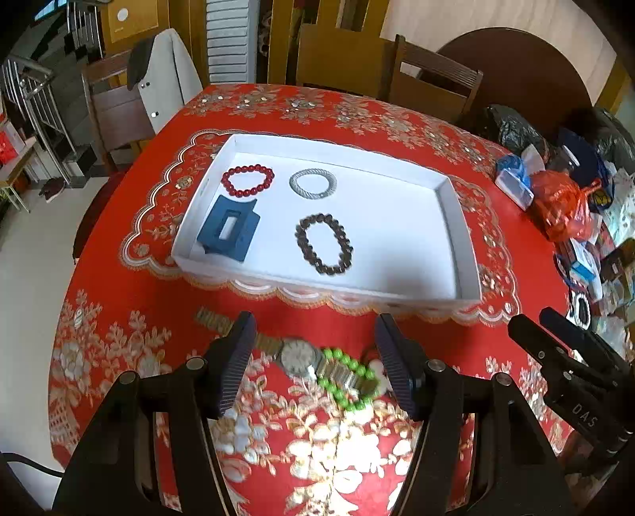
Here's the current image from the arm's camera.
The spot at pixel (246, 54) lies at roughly 29 inches from the camera.
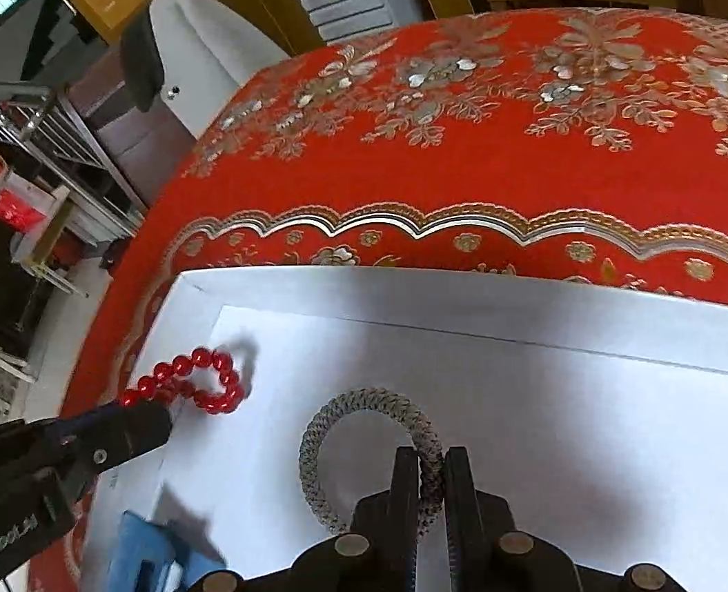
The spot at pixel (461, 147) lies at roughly 9 inches from the camera.
